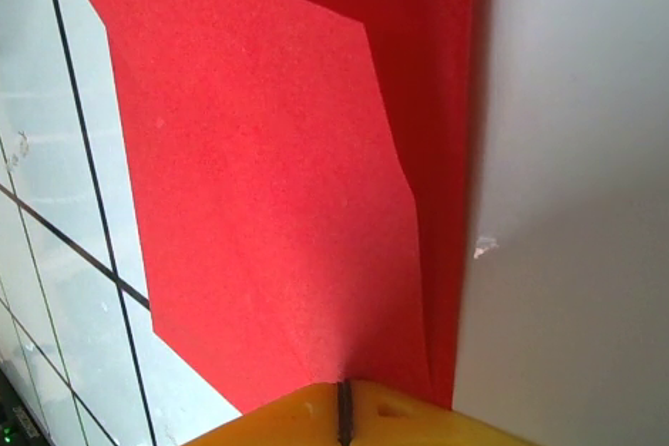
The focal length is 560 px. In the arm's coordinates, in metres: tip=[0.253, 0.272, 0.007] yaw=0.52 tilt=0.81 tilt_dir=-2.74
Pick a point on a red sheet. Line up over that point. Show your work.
Red sheet: pixel (282, 0)
Spot straight below the gripper: (360, 405)
Gap right in the picture ≈ -0.010 m
Gap up in the picture ≈ 0.065 m
Picture right, in the arm's axes = (cos(yaw), sin(yaw)) = (cos(0.52), sin(0.52)) = (0.868, 0.497)
Picture up, in the arm's axes = (-sin(yaw), cos(yaw)) = (-0.497, 0.868)
Move = gap right × picture right + gap up × picture up = -0.010 × (0.868, 0.497) + 0.065 × (-0.497, 0.868) = (-0.041, 0.051) m
New position = tip + move = (0.253, 0.272) + (-0.041, 0.051) = (0.212, 0.323) m
Distance to move = √((-0.041)² + 0.051²) = 0.065 m
Lined up to begin with (within 0.02 m)? 0.065 ≥ 0.02, so no
